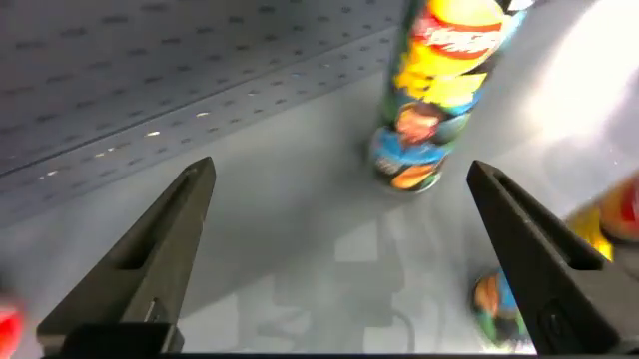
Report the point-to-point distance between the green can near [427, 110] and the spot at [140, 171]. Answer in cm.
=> Straight-line distance, the green can near [427, 110] to the spot at [140, 171]: 27.7cm.
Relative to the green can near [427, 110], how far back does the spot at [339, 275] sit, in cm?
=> The spot at [339, 275] sits deeper in the scene than the green can near [427, 110], by 5.2cm.
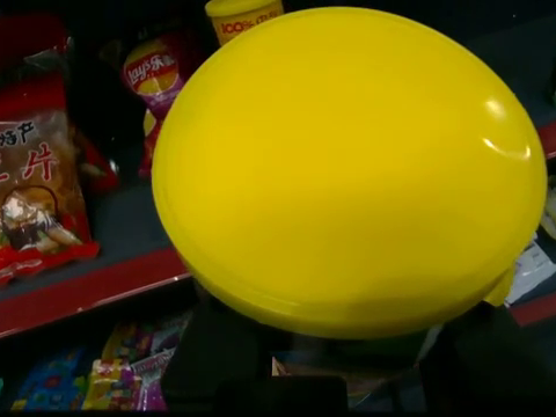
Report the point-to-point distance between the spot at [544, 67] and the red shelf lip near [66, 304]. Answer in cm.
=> Straight-line distance, the spot at [544, 67] to the red shelf lip near [66, 304]: 70.3cm.
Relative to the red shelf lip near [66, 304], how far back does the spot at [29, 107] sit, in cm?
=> The spot at [29, 107] sits deeper in the scene than the red shelf lip near [66, 304], by 7.4cm.
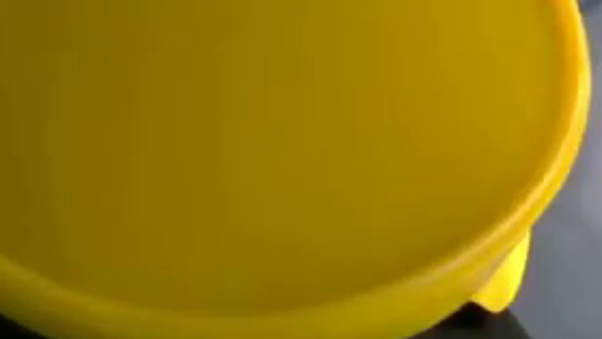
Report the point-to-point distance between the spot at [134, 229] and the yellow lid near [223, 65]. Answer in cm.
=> Straight-line distance, the spot at [134, 229] to the yellow lid near [223, 65]: 1.8cm.
